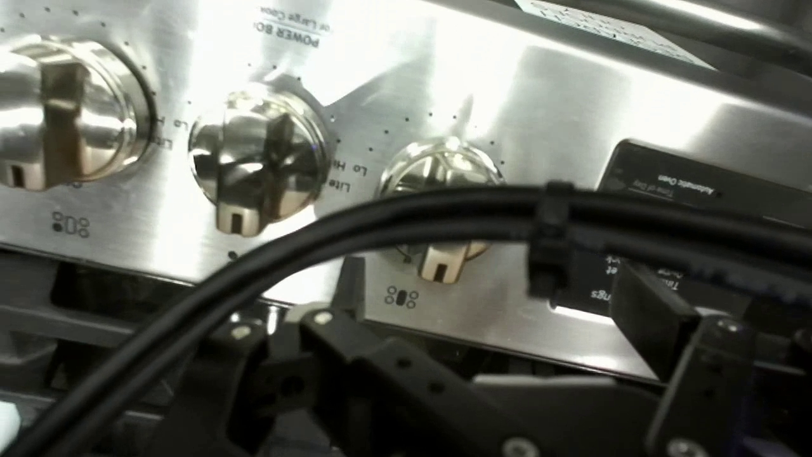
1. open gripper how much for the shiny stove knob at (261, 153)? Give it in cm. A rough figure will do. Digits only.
5
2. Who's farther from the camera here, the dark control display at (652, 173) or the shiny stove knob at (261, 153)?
dark control display
